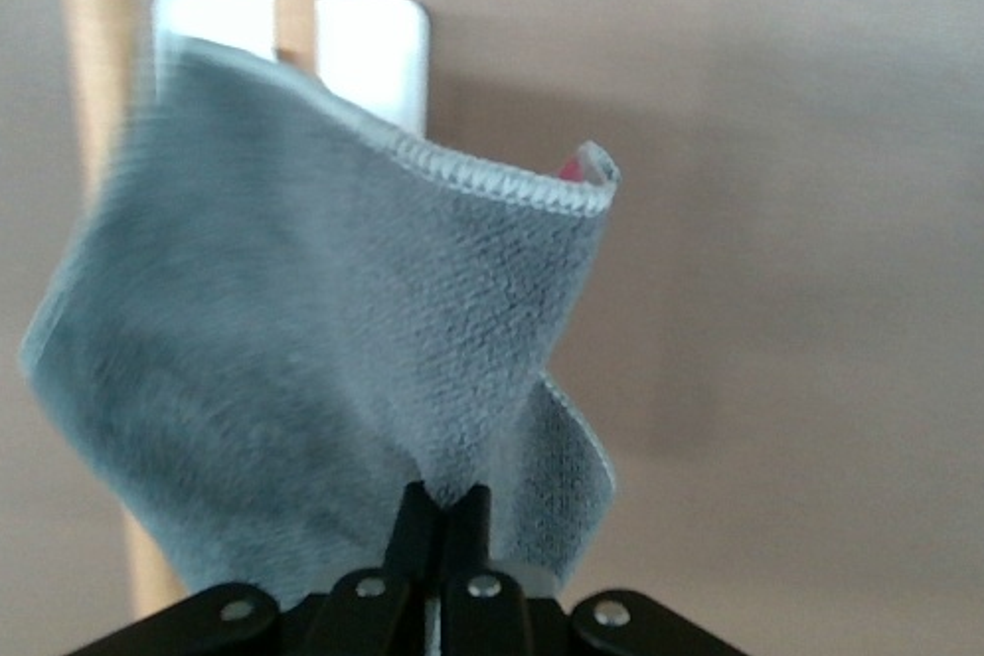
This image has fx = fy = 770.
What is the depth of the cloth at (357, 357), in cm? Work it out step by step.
Physical size ~ 12.9 cm
Opposite edges: (53, 276), (582, 418)
Size in pixels = sqrt((582 - 53)**2 + (418 - 276)**2) = 548 px
Distance = focal length * physical size / size in pixels = 770 * 12.9 / 548 = 18.1 cm
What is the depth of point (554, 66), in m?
0.317
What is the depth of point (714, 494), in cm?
37.6
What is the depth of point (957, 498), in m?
0.376
